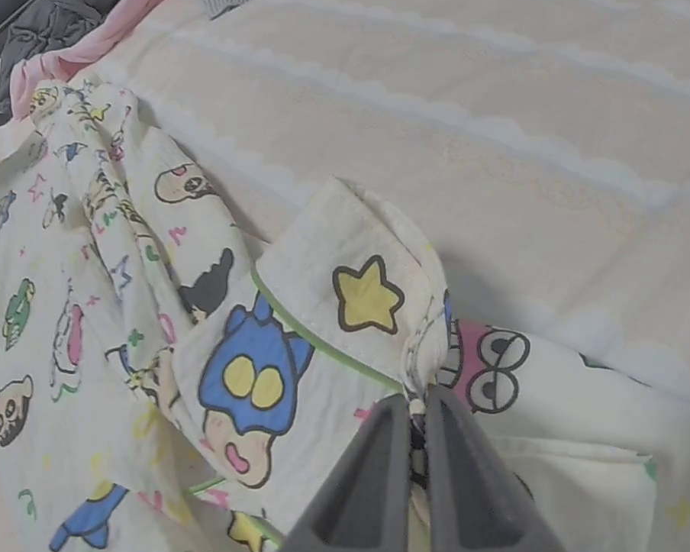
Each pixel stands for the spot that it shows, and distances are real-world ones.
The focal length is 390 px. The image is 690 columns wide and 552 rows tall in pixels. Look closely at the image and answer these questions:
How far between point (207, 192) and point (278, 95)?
0.092 metres

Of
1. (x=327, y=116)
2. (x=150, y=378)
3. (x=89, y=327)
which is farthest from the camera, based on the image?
(x=327, y=116)

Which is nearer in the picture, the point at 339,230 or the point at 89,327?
the point at 339,230

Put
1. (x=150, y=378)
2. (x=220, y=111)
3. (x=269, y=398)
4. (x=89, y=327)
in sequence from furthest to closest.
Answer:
(x=220, y=111) > (x=89, y=327) > (x=150, y=378) > (x=269, y=398)

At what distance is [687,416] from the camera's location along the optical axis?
96mm

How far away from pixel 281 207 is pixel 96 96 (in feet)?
0.829

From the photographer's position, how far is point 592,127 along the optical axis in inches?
6.04

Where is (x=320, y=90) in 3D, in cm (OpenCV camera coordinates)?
(-1.8, -11.4, 23.0)

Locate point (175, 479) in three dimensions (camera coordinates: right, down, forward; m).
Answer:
(-0.060, 0.072, 0.132)

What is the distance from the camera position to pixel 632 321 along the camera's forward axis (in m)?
0.116

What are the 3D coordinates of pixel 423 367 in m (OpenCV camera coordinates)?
(0.019, 0.023, 0.097)

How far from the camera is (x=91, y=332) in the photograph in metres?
0.184

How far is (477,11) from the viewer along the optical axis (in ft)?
0.721

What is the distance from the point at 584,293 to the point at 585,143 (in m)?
0.075

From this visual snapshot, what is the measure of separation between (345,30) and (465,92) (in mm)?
125

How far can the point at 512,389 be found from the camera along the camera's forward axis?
12.1 cm

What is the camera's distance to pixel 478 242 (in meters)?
0.153

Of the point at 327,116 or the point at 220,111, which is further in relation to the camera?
the point at 220,111

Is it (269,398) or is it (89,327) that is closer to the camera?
(269,398)

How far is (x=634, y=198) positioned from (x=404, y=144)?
111 mm

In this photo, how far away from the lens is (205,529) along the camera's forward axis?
12.9cm

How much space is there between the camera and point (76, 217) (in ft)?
0.764

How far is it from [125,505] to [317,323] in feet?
0.305
